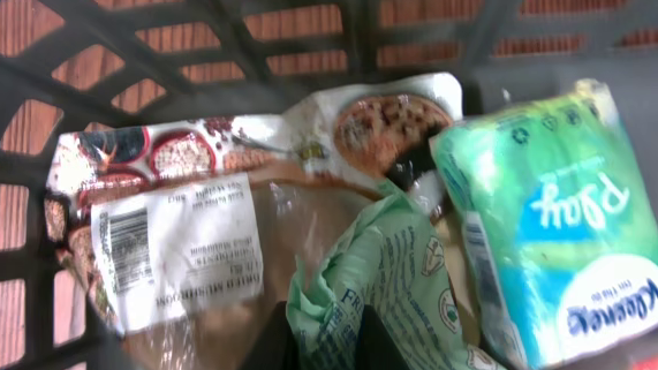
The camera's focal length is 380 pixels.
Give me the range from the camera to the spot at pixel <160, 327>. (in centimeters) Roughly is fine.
11 centimeters
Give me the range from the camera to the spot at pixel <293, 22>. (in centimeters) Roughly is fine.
10 centimeters
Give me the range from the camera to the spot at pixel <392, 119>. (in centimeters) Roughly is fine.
13 centimeters
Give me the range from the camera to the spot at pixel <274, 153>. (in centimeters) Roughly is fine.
12 centimeters
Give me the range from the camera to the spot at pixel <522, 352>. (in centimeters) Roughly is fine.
11 centimeters
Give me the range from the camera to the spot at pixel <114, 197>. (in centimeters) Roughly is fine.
12 centimeters
